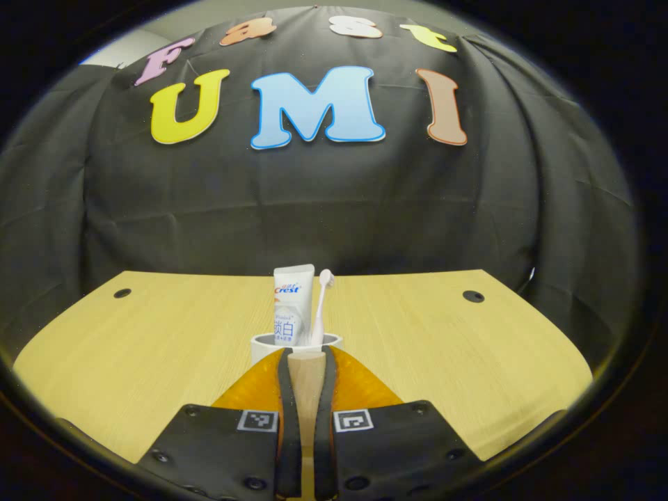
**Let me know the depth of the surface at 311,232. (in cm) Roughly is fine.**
65 centimetres

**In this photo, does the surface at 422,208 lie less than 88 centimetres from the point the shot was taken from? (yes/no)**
yes

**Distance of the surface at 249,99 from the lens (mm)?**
538 millimetres

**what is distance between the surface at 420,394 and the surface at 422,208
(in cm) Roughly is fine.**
59 centimetres

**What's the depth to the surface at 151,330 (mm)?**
300 millimetres

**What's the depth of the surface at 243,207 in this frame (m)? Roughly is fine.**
0.63 metres

